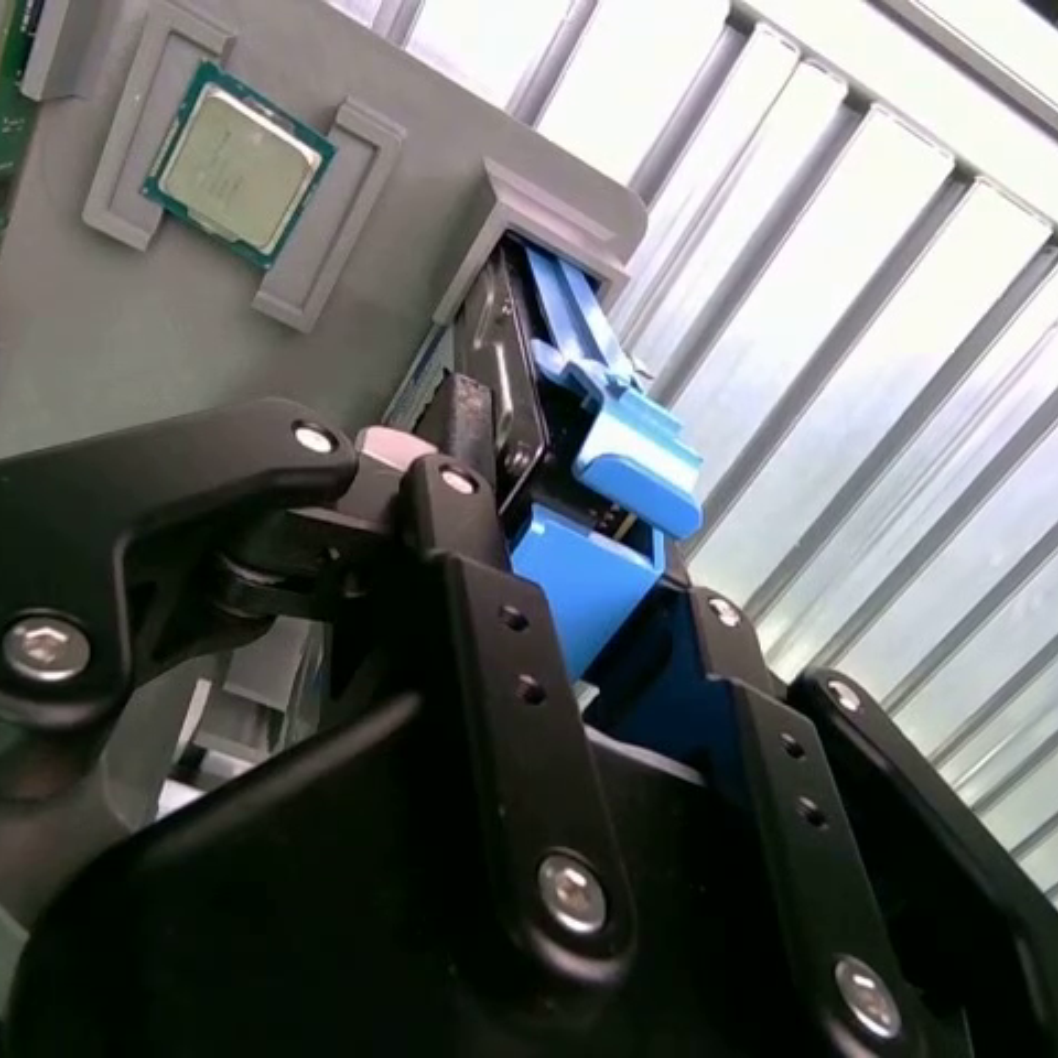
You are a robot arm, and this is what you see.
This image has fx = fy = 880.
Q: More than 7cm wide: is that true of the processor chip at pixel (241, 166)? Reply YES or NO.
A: NO
